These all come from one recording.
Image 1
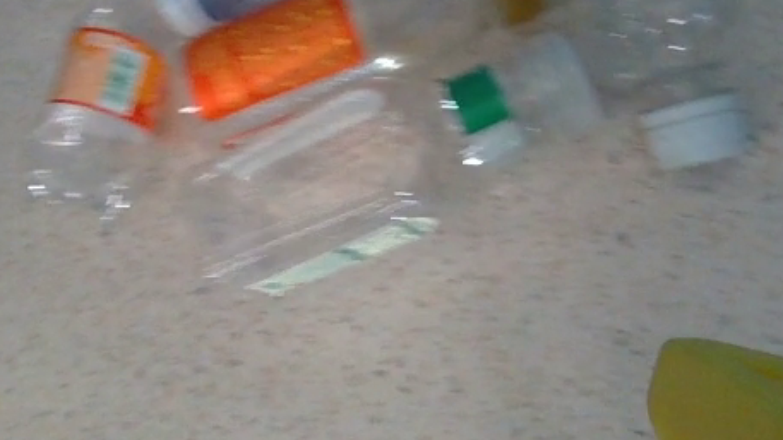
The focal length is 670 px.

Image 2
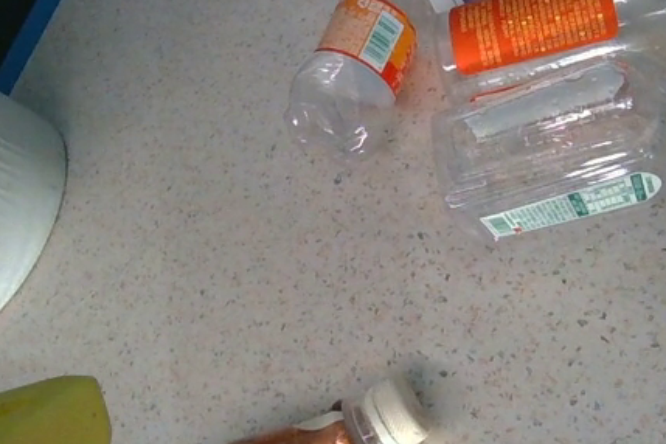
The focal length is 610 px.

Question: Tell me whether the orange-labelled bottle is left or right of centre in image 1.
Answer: Left.

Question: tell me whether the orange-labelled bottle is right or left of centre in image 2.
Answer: Right.

